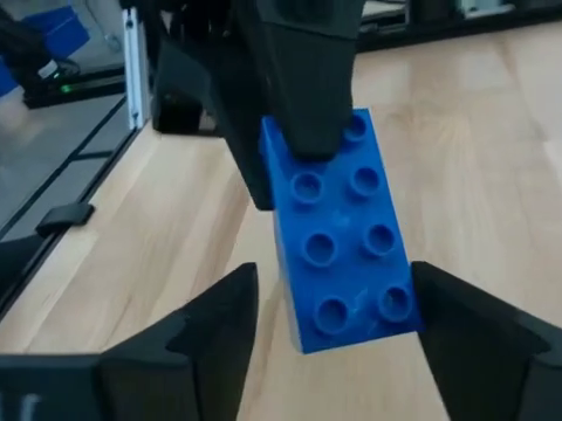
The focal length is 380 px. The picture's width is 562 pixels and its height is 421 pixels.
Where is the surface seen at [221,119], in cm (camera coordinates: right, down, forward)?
(-2.1, -3.2, 13.4)

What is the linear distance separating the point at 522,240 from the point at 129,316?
26.8 cm

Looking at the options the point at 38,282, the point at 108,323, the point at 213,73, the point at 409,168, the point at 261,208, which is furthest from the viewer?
the point at 38,282

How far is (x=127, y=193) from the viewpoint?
0.39 meters

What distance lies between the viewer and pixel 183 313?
7.3 centimetres

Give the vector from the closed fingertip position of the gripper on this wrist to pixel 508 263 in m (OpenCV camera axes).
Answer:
(0.123, 0.013, 0.113)

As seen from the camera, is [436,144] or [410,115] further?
[410,115]

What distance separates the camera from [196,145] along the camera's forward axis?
416 mm

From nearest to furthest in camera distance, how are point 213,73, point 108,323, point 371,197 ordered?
point 371,197, point 213,73, point 108,323

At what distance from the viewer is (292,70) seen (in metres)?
0.10

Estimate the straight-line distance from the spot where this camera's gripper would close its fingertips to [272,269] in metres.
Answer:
0.16

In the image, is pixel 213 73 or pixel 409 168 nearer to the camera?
pixel 213 73

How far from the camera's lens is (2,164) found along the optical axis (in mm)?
2722

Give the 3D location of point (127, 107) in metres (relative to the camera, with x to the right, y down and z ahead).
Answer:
(-0.219, -0.148, 0.547)

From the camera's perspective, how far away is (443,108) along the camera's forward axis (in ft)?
1.14

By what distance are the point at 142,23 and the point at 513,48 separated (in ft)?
1.46

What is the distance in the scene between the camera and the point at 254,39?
0.10 m

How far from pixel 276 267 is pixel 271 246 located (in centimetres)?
2.1

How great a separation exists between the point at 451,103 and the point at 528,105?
6.3 centimetres

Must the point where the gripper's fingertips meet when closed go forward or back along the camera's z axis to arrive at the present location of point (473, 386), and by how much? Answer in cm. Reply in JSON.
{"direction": "back", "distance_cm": 3.8}

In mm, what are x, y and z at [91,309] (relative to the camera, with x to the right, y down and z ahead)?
(-141, 74, 287)

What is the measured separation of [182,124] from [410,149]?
0.20 meters

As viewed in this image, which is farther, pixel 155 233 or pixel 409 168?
pixel 155 233

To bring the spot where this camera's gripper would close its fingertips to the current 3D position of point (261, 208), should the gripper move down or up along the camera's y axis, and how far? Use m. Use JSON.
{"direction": "up", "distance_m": 0.020}

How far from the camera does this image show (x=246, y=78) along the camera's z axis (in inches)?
5.62

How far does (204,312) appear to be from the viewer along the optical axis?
0.242 feet

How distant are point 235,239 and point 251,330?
8.06 inches
